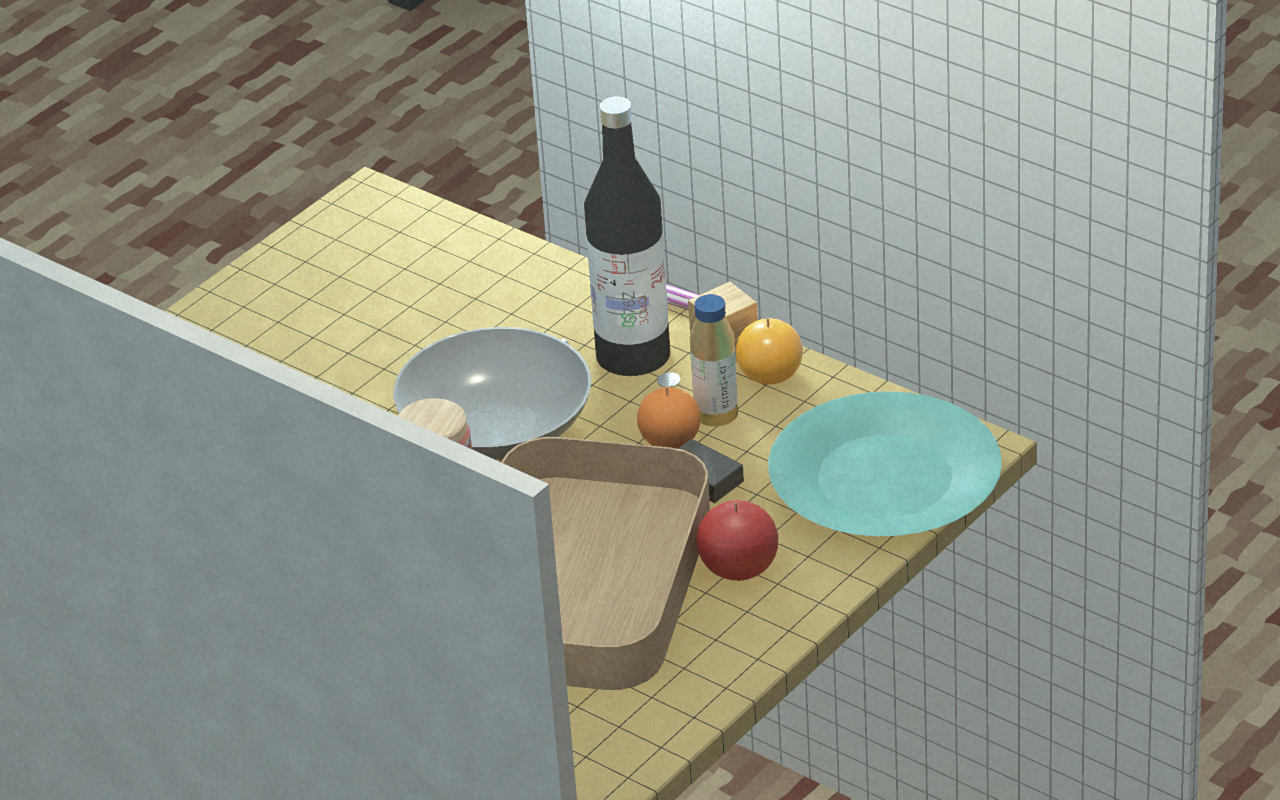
| the bottle at (626, 254) camera depth | 3.98 m. |
| the spot at pixel (47, 785) camera range | 3.99 m. |
| the plate at (884, 463)–the bottle at (626, 254) distance | 0.33 m. |
| the plate at (884, 463) depth | 3.93 m. |
| the coin at (668, 380) observed depth | 4.06 m. |
| more remote of the spot at pixel (1209, 506) and the spot at pixel (1061, 383) | The spot at pixel (1209, 506). |
| distance between the coin at (668, 380) and the spot at pixel (1209, 506) | 1.49 m. |
| the spot at pixel (648, 518) z distance from camera | 3.88 m. |
